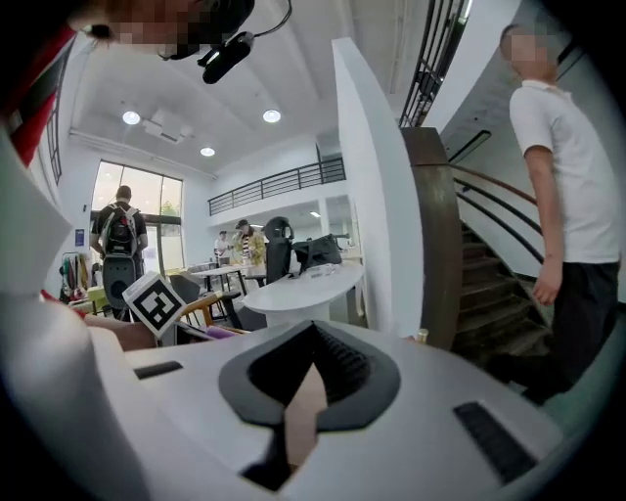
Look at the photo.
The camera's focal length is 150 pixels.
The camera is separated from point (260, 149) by 4.74 meters.
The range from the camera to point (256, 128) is 3.90 meters.
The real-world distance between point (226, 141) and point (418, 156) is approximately 6.03 meters.
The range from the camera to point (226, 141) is 4.03 meters.
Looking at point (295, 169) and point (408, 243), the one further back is point (295, 169).
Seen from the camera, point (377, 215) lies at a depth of 0.52 meters.
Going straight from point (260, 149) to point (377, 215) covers 5.95 meters.
